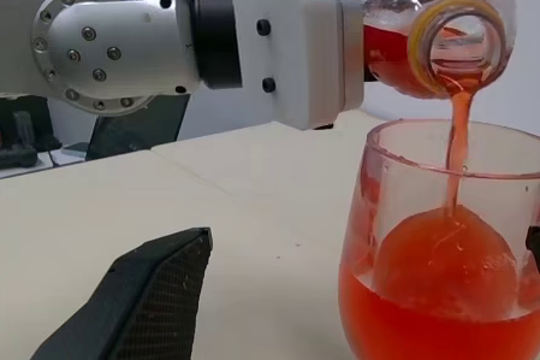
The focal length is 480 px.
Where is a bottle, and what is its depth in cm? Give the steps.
Pixel: (439, 28)
Opposite edges: (365, 34), (515, 34)
Size in pixels = 515 - 365 = 150 px
True size ≈ 5.2 cm
Distance from the camera = focal length * true size / size in pixels = 480 * 5.2 / 150 = 16.6 cm
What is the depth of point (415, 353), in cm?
14.0
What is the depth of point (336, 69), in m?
0.166
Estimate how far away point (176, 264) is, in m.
0.082
